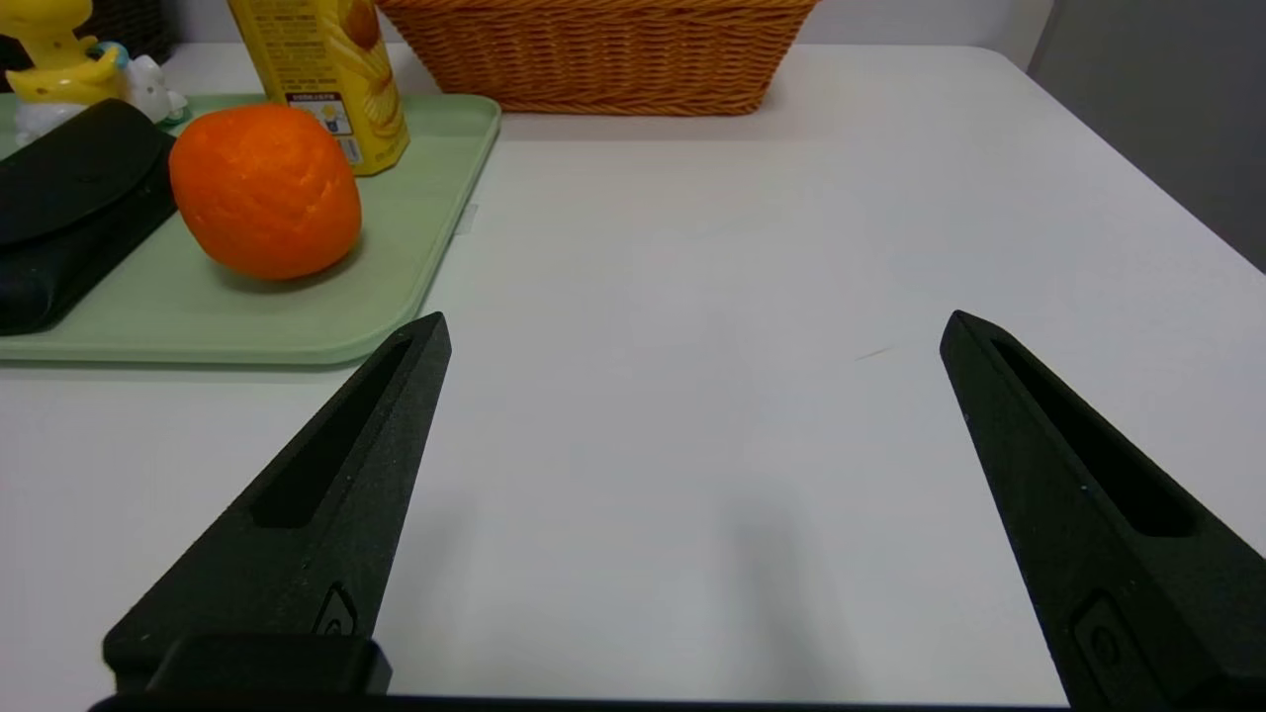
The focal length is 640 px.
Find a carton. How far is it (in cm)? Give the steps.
Position in the image: (326, 79)
Opposite edges: (267, 96), (390, 63)
Apparent span = sqrt((390 - 267)^2 + (96 - 63)^2) = 127 px
Real span: about 6.7 cm
Distance from the camera = focal length * real span / apparent span = 640 * 6.7 / 127 = 33.8 cm
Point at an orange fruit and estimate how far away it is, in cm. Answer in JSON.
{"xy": [265, 191], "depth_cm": 25.5}
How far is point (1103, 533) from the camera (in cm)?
7.3
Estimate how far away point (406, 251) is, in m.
0.316
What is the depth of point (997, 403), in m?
0.097
